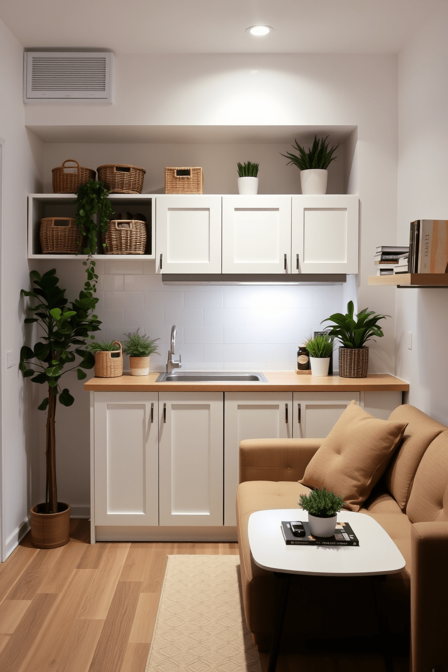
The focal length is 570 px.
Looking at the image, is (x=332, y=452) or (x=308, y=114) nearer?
(x=332, y=452)

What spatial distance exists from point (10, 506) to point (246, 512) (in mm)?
1568

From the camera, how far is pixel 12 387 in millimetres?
3371

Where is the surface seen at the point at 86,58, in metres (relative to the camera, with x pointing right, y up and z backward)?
(-0.84, 1.69, -3.47)

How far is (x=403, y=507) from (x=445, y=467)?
368mm

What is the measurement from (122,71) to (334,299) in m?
2.01

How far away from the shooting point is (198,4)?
2918 mm

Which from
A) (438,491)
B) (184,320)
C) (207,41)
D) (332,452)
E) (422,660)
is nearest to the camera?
(422,660)

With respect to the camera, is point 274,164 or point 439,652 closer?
point 439,652

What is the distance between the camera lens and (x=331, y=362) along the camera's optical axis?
3.73 m

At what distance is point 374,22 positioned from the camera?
10.2 ft

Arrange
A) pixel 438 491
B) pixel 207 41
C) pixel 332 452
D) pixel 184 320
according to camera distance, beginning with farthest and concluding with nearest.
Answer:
pixel 184 320 > pixel 207 41 > pixel 332 452 > pixel 438 491

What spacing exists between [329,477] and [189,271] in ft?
5.15

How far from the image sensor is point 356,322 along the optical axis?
11.7 feet

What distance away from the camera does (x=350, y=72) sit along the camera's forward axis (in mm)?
3527

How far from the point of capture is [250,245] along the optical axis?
356 centimetres

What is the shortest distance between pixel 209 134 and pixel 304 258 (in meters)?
1.02

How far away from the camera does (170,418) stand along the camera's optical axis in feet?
11.2

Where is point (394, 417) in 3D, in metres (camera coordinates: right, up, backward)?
(0.87, -0.41, -2.89)

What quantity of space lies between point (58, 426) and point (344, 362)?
201 centimetres

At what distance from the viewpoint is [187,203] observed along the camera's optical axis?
354 cm

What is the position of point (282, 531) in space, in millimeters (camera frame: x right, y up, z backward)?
(210, -708, -2068)

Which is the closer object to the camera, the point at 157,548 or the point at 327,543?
the point at 327,543
